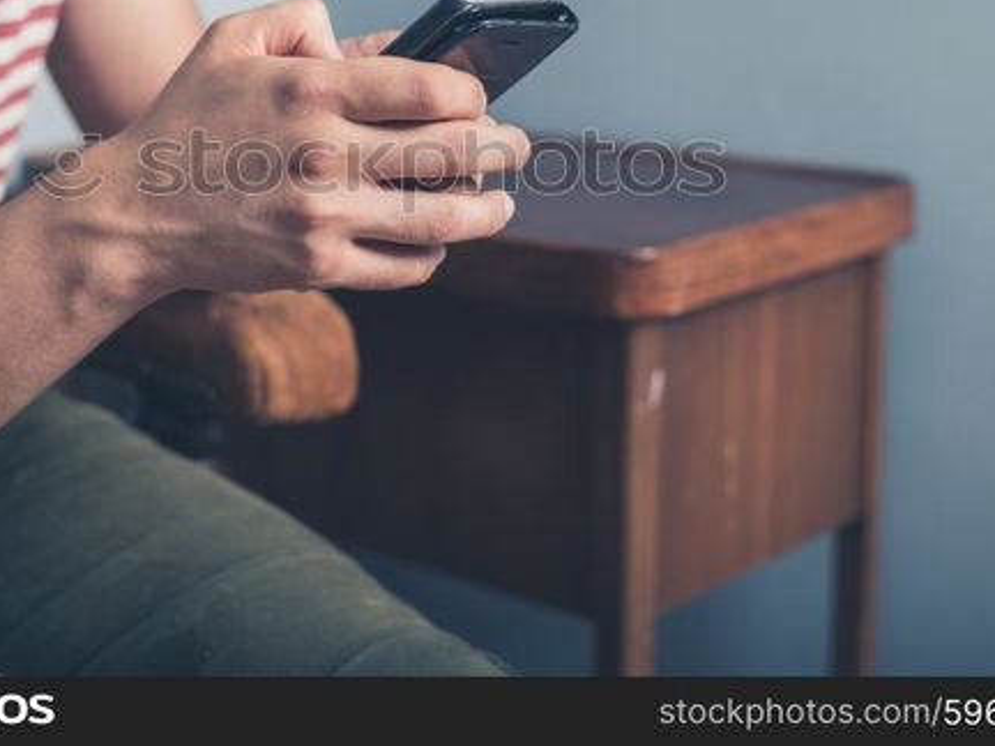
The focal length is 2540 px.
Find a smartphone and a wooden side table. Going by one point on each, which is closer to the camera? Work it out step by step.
Smartphone: pixel (489, 33), depth ≈ 115.5 cm
Wooden side table: pixel (623, 399), depth ≈ 166.7 cm
Comparison: 115.5 < 166.7
Answer: smartphone
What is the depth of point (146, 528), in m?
1.374
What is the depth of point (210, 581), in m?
1.335
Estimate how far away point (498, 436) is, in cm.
175.5
